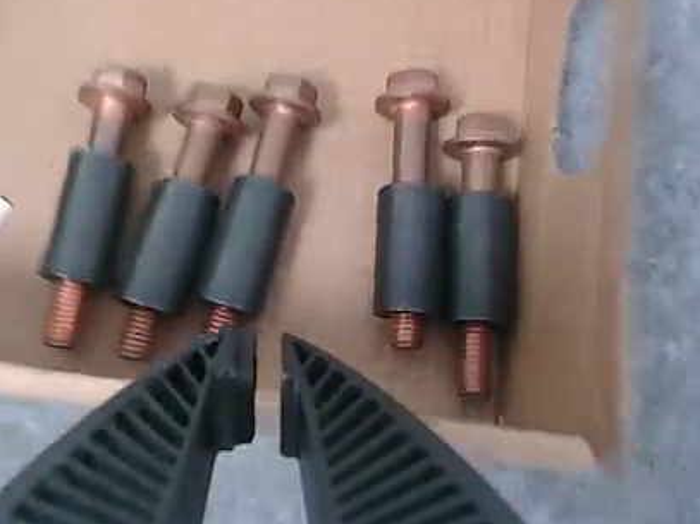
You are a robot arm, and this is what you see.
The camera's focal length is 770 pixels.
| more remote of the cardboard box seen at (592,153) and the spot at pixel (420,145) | the spot at pixel (420,145) |
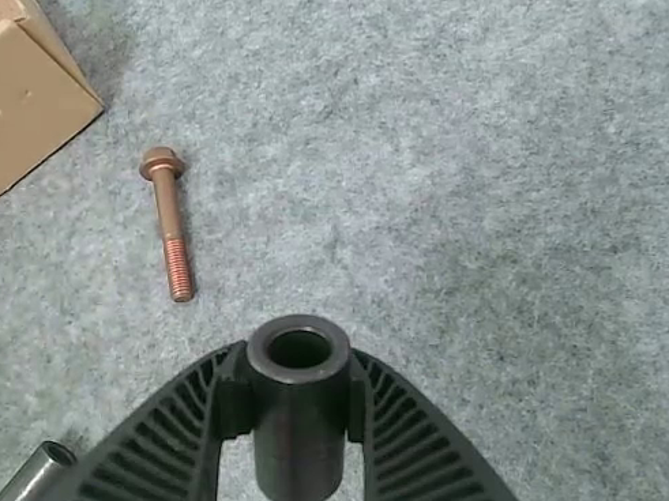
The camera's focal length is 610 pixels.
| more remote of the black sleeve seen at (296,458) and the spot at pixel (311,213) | the spot at pixel (311,213) |
